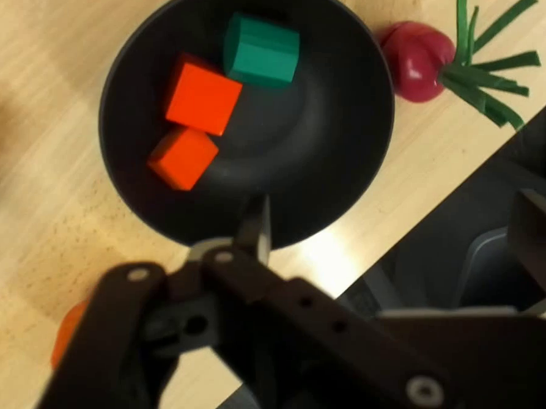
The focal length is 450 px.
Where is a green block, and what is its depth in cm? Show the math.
Position in the image: (260, 51)
Edges: (250, 84), (270, 23)
Span in the image = √((270 − 250)² + (84 − 23)²) = 64 px
True span ≈ 3.7 cm
Depth = focal length × true span / span in the image = 450 × 3.7 / 64 = 26.0 cm
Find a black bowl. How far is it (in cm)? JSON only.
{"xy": [328, 115], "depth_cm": 31.9}
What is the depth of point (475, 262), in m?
1.268
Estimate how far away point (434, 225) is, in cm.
136.8
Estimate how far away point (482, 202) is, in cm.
131.3
